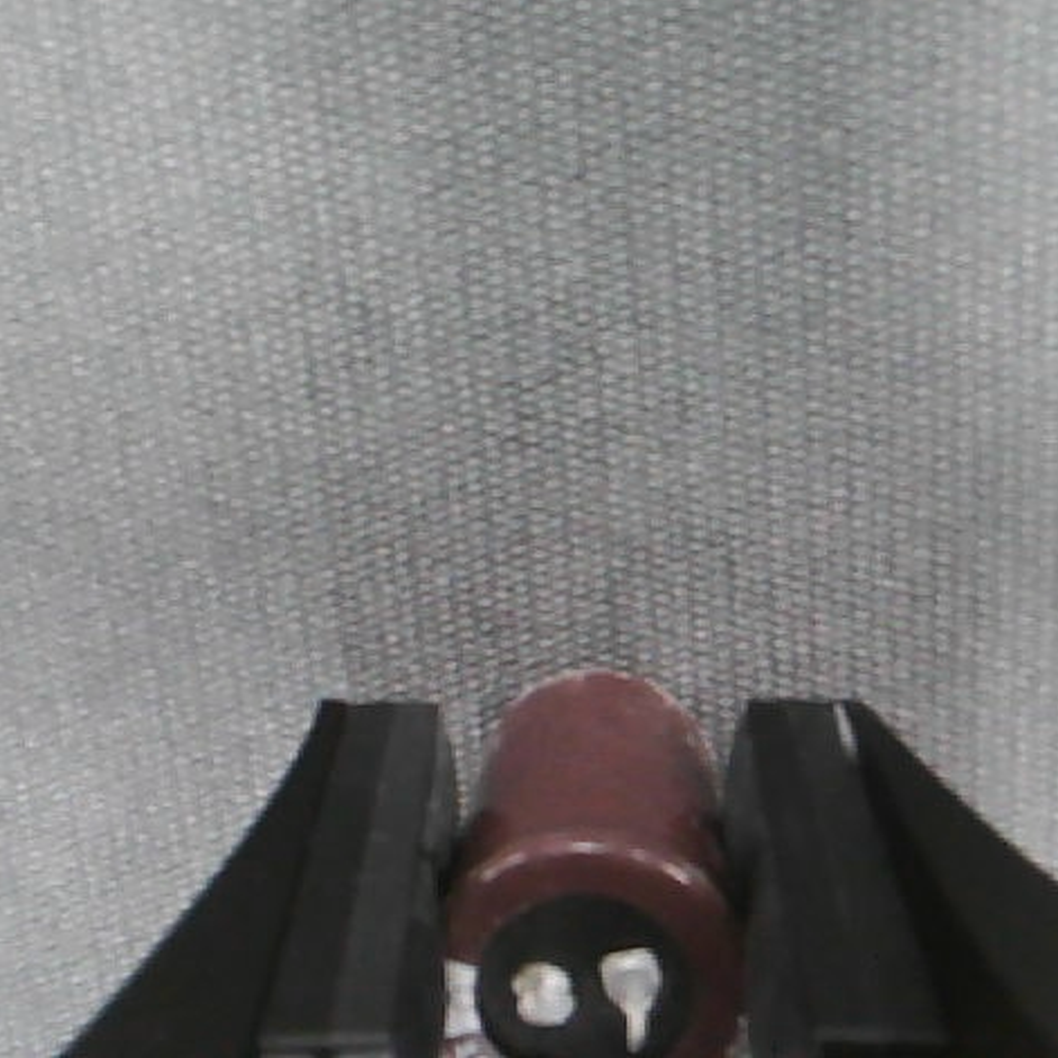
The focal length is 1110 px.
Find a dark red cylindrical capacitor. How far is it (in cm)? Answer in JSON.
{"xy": [587, 913], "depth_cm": 9.1}
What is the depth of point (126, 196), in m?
0.125
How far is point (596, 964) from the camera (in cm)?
9.1
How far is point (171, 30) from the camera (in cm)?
12.1
